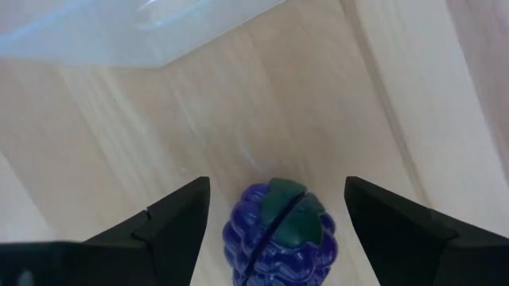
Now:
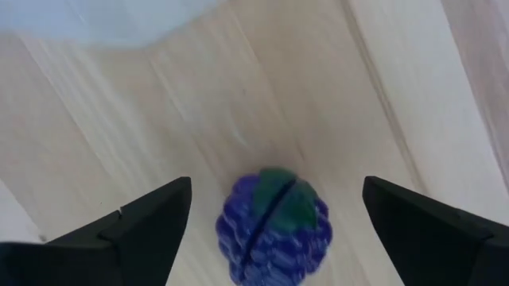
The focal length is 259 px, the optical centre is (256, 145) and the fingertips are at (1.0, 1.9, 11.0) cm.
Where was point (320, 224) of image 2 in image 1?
[325, 239]
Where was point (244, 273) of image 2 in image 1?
[246, 283]
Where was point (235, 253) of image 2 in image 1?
[240, 262]
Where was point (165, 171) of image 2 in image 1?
[172, 177]
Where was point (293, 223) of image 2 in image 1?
[298, 237]
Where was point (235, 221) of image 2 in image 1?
[242, 229]
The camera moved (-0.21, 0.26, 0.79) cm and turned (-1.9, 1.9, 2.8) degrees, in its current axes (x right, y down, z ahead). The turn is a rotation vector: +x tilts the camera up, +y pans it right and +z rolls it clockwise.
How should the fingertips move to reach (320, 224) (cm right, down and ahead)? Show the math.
Match in image 1: (325, 239)
Lens distortion: small
With the camera's turn undone = (325, 239) rotated by (1.9, -1.9, -2.8) degrees = (319, 225)
Parallax in x = 319 - 320 = -1 px, too small to triangulate
Depth by eye ≈ 11.1 cm
Right of the camera = (x - centre x) · depth / focal length = (320 - 256) · 11.1 / 259 = 2.7 cm
Down from the camera = (y - centre y) · depth / focal length = (224 - 145) · 11.1 / 259 = 3.4 cm
From the fingertips = (right, down, depth) - fingertips = (2.7, 3.4, 11.1) - (1.0, 1.9, 11.0) = (1.7, 1.5, 0.1) cm
Is that point where the fingertips would close? maybe
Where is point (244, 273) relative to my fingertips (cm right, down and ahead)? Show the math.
Match in image 1: (246, 283)
Lens distortion: small
With the camera's turn undone = (246, 283) rotated by (1.9, -1.9, -2.8) degrees = (244, 273)
Parallax in x = 244 - 244 = 0 px, too small to triangulate
Depth by eye ≈ 11.1 cm
Right of the camera = (x - centre x) · depth / focal length = (244 - 256) · 11.1 / 259 = -0.5 cm
Down from the camera = (y - centre y) · depth / focal length = (273 - 145) · 11.1 / 259 = 5.5 cm
From the fingertips = (right, down, depth) - fingertips = (-0.5, 5.5, 11.1) - (1.0, 1.9, 11.0) = (-1.5, 3.6, 0.1) cm
Is that point where the fingertips would close? no
